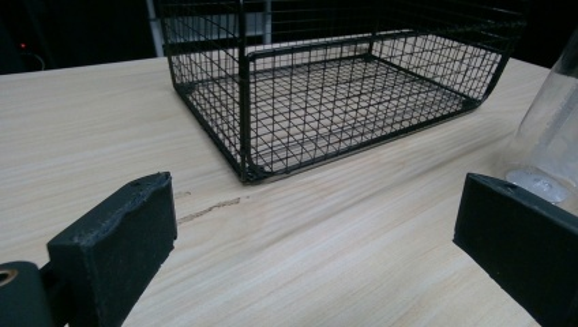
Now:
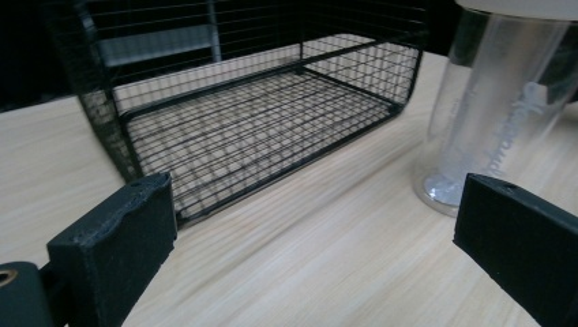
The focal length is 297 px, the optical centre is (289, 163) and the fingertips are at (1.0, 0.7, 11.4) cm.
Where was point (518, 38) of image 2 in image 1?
out of view
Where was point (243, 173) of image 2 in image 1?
[321, 141]
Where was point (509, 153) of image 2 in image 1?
out of view
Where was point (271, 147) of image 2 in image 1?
[347, 122]
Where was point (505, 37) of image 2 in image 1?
out of view
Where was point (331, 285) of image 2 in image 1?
[415, 254]
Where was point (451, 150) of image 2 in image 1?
[550, 147]
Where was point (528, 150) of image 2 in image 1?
out of view
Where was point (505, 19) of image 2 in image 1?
out of view
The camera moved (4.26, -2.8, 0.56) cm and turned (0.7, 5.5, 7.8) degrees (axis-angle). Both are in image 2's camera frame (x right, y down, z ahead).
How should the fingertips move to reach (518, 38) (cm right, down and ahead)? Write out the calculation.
Match in image 1: out of view, so can't triangulate
Depth by eye ~ 15.6 cm
Right of the camera ~ 12.2 cm
Down from the camera ~ -6.7 cm
From the fingertips = (right, down, depth) - fingertips = (12.2, -6.7, 15.6) - (1.0, 0.7, 11.4) = (11.2, -7.4, 4.2) cm
Would the fingertips close on that exact spot? no
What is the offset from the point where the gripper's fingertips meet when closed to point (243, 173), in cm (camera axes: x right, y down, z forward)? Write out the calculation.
Match in image 1: (321, 141)
Lens distortion: small
With the camera's turn undone = (321, 141) rotated by (-0.7, -5.5, -7.8) degrees = (289, 143)
Disparity in x = 289 - 243 = 46 px
Pixels from centre = 289 - 289 = 0 px
Depth = (focal length * move right - pixels from centre * move ahead) / disparity = (297 * 4.26 - 0 * 0.56) / 46 = (1265.22 - 0) / 46 = 1265.22 / 46 = 27.5 cm
Right of the camera = (x - centre x) * depth / focal length = (243 - 289) * 27.5 / 297 = -4.3 cm
Down from the camera = (y - centre y) * depth / focal length = (173 - 163) * 27.5 / 297 = 0.9 cm
From the fingertips = (right, down, depth) - fingertips = (-4.3, 0.9, 27.5) - (1.0, 0.7, 11.4) = (-5.3, 0.2, 16.1) cm
Would the fingertips close on that exact spot? no
